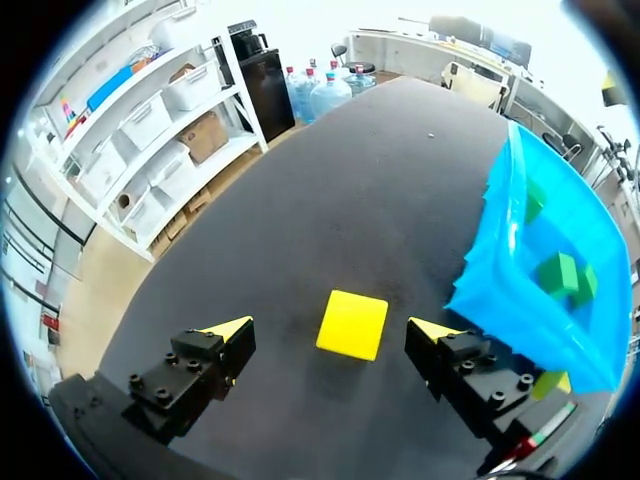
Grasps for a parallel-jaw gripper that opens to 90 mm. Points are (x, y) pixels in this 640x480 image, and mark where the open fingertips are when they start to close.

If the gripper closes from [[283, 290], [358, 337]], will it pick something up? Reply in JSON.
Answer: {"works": false, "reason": "finger_hits_object"}

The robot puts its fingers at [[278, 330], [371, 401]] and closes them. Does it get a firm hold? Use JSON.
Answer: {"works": false, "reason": "slips"}

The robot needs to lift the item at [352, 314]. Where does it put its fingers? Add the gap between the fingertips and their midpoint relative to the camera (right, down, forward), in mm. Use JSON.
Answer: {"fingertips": [[310, 316], [394, 337]], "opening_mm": 52, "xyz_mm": [13, 50, 117]}

